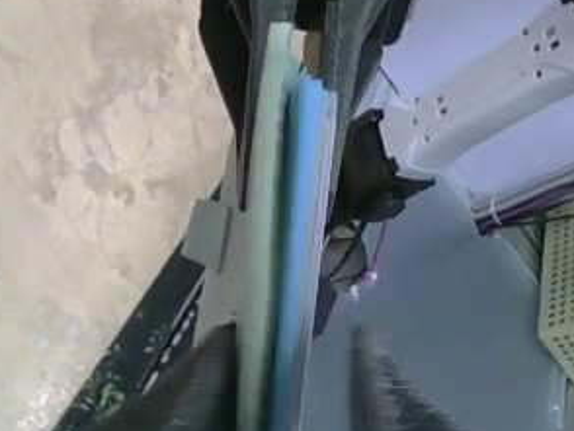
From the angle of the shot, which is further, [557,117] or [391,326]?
[557,117]

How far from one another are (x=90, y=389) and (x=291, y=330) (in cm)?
44.2

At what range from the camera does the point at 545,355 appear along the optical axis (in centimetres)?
103.1

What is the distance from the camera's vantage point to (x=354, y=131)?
0.668 metres

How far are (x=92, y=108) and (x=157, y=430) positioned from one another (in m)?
0.553

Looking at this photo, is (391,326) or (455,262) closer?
(391,326)

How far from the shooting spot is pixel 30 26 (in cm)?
60.3

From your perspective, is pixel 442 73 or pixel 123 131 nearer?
pixel 123 131

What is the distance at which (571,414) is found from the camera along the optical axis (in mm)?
1029

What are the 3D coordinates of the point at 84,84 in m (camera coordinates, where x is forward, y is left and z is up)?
(0.622, 0.161, 0.105)

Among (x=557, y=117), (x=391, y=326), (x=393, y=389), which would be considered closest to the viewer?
(x=393, y=389)

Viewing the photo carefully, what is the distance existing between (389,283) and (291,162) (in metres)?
0.714

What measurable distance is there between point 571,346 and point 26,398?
0.749m

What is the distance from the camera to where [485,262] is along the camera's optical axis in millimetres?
1003

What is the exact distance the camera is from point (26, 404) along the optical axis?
19.52 inches

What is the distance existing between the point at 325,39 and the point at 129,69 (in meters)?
0.523

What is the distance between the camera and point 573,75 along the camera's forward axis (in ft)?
1.668

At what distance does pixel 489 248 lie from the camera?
3.351 feet

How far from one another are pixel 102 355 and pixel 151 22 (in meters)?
0.317

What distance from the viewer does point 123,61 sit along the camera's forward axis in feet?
2.171

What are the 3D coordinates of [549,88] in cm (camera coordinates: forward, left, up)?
(52.7, -18.7, 9.0)

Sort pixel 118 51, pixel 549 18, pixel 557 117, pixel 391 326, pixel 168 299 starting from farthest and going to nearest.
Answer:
1. pixel 557 117
2. pixel 391 326
3. pixel 118 51
4. pixel 168 299
5. pixel 549 18

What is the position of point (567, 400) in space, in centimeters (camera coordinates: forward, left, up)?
(103.4, -39.1, -25.9)
